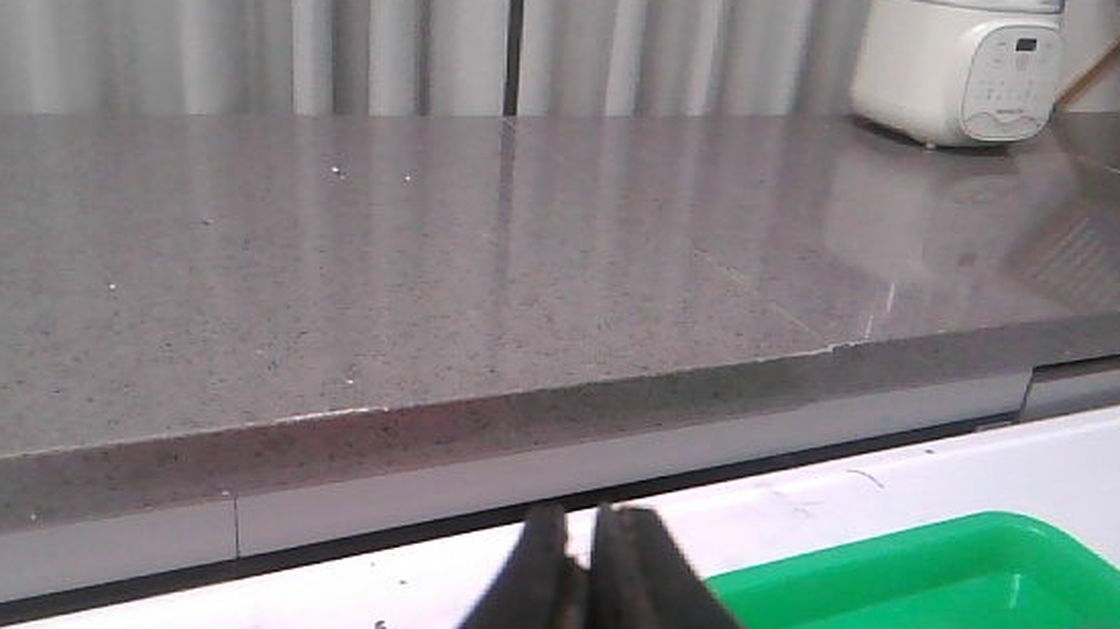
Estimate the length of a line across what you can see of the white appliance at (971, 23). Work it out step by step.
Physical size ≈ 24.0 cm
Edges: (870, 9), (1062, 36)
Apparent size = sqrt((1062 - 870)^2 + (36 - 9)^2) = 194 px
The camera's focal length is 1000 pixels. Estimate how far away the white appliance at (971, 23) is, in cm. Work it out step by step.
Depth = focal length * physical size / apparent size = 1000 * 24.0 / 194 = 123.7 cm
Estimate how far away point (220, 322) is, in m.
0.604
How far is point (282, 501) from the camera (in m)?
0.541
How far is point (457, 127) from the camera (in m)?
1.122
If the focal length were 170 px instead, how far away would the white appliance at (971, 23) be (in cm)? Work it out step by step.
Depth = focal length * physical size / apparent size = 170 * 24.0 / 194 = 21.0 cm
